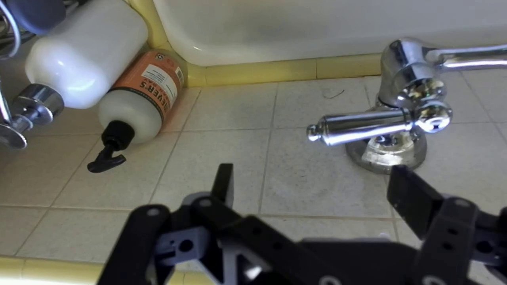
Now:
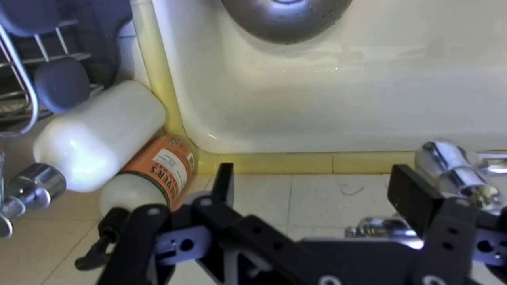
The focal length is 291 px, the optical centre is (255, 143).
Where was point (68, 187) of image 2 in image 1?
[66, 105]
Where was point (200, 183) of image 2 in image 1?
[191, 95]
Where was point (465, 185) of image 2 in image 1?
[416, 79]
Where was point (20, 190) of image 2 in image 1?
[24, 109]
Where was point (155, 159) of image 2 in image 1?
[143, 75]
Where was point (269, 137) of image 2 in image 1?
[254, 47]
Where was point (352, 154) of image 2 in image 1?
[335, 59]
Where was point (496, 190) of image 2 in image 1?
[442, 83]
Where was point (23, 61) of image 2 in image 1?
out of view
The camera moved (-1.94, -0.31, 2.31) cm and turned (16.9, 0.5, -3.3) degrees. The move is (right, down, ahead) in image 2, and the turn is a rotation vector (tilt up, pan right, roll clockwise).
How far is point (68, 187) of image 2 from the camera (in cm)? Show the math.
Same point in image 1: (66, 105)
Lens distortion: small
Without the rotation = (66, 105) rotated by (-16.9, -0.5, 3.3) degrees = (62, 180)
Disparity in y = 180 - 187 = -7 px, too small to triangulate
Estimated depth ≈ 24.9 cm
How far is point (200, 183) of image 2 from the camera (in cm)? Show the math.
Same point in image 1: (191, 95)
Lens distortion: small
Without the rotation = (191, 95) rotated by (-16.9, -0.5, 3.3) degrees = (189, 178)
Disparity in x = 189 - 200 = -11 px
Pixels from centre = 189 - 255 = -66 px
Depth = (focal length · move right - pixels from centre · move ahead) / disparity = (291 · (-1.94) - (-66) · 2.31) / (-11) = (-564.54 - (-152.46)) / (-11) = -412.08 / (-11) = 37.5 cm
